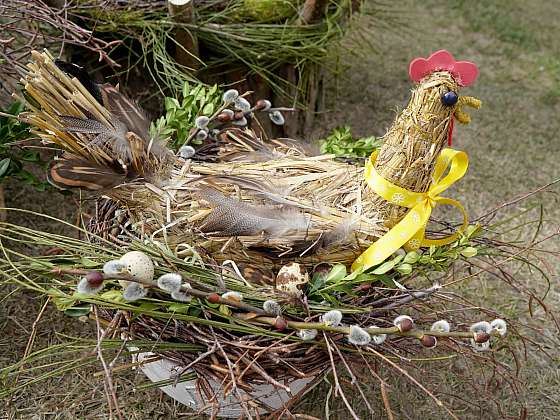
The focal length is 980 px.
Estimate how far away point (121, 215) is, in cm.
95.1
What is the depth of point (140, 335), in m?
0.860
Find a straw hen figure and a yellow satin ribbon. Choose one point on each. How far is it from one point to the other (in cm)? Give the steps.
Straw hen figure: at (239, 171), depth: about 95.7 cm
Yellow satin ribbon: at (416, 207), depth: about 90.6 cm
Gap in the image plane: about 17.0 cm
Depth gap = 95.7 - 90.6 = 5.1 cm
Distance = sqrt(gap in the image plane^2 + depth gap^2) = sqrt(17.0^2 + 5.1^2) = 17.7 cm
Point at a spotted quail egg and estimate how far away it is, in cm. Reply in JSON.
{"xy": [138, 266], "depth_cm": 79.0}
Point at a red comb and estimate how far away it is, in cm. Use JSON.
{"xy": [445, 64], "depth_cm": 88.0}
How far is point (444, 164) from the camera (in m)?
0.948
